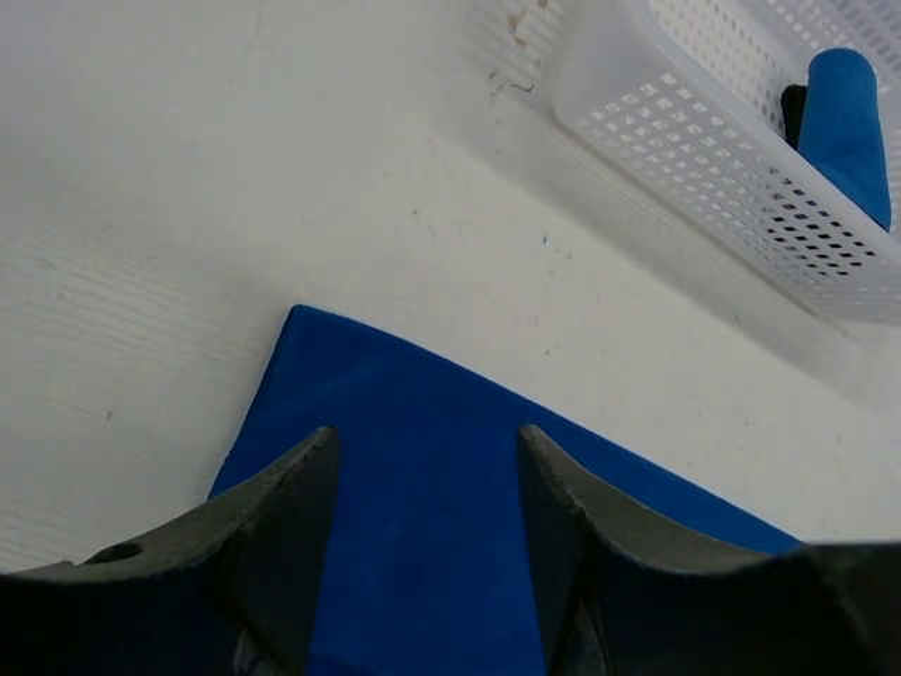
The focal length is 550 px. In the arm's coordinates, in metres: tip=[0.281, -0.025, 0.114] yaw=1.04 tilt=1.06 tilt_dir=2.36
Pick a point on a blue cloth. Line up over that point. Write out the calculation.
Blue cloth: at (427, 587)
Where the gripper would land: (338, 433)
Gap right in the image ≈ 0.043 m
Gap up in the image ≈ -0.069 m
Image right, in the arm's axes = (cos(yaw), sin(yaw)) = (cos(1.04), sin(1.04)) = (0.506, 0.862)
Image up, in the arm's axes = (-sin(yaw), cos(yaw)) = (-0.862, 0.506)
Move = gap right × image right + gap up × image up = 0.043 × (0.506, 0.862) + (-0.069) × (-0.862, 0.506) = (0.081, 0.002) m
New position = tip + move = (0.281, -0.025) + (0.081, 0.002) = (0.362, -0.023) m
Length of the move = √(0.081² + 0.002²) = 0.081 m
Lined up to begin with (within 0.02 m)? 0.081 ≥ 0.02, so no
